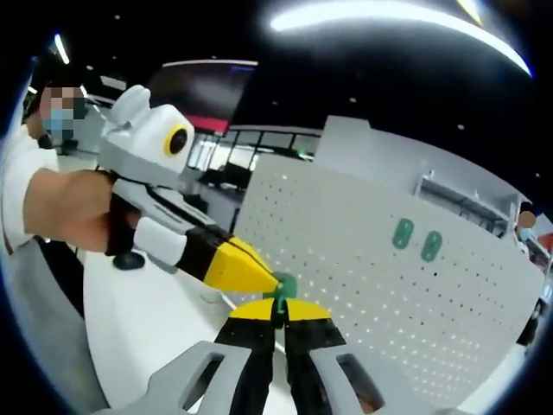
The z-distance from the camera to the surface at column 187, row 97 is 569 mm.
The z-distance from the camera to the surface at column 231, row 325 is 71 mm.
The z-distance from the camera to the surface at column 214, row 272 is 98 mm.
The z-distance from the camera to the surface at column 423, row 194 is 1938 mm.
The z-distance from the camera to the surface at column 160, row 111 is 96 mm.
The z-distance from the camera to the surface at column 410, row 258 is 208 mm.
